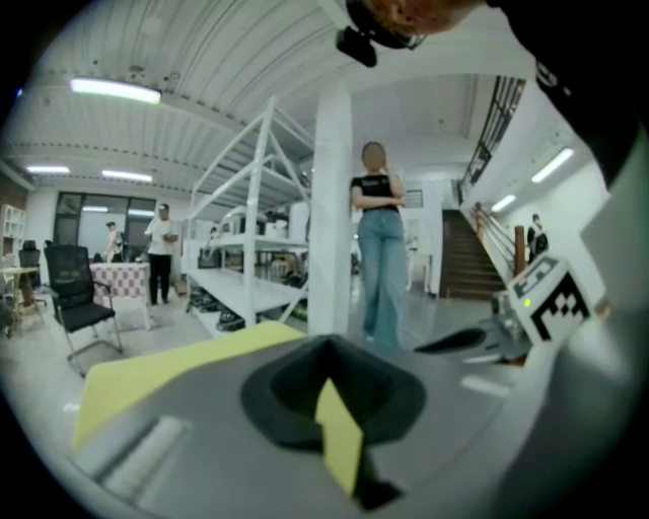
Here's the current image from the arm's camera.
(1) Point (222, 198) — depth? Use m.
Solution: Point (222, 198) sits about 1.191 m away.
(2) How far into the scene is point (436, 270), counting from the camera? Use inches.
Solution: Approximately 89.1 in.
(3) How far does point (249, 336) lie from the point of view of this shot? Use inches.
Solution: 17.7 in, roughly.
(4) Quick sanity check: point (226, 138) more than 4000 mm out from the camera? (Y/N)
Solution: N
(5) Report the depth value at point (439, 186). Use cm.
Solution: About 504.0 cm from the camera.
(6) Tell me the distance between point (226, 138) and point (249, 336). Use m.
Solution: Around 3.123 m.
